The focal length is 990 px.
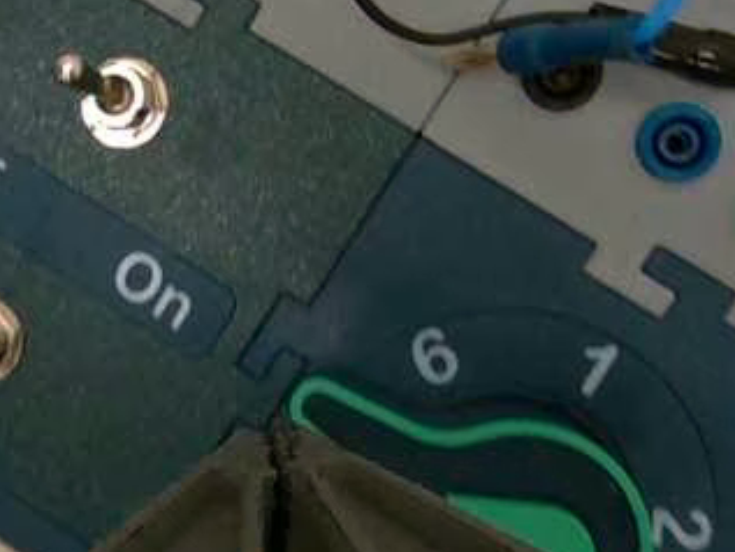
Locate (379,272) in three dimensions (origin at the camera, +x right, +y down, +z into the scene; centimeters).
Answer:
(0.1, -0.1, 18.3)

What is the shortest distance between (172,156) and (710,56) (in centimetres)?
9.4

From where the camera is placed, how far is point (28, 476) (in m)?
0.184

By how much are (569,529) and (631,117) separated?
7.2 centimetres

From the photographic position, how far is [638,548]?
164 millimetres

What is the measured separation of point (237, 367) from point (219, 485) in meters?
0.074

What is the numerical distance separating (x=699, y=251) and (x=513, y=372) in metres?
0.038

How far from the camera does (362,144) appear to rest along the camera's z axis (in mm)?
182

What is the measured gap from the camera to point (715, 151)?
7.07 inches

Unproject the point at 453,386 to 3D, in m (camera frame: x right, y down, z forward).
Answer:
(0.015, 0.020, 0.184)

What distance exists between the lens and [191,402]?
184 mm

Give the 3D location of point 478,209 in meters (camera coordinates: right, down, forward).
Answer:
(0.019, -0.012, 0.183)

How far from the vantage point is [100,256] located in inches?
7.18

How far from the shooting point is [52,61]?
0.594 ft

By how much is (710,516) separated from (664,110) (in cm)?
7.2

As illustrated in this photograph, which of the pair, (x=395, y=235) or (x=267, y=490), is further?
(x=395, y=235)

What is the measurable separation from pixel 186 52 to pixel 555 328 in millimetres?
84

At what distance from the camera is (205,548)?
9.3cm

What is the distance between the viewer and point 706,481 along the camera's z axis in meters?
0.184
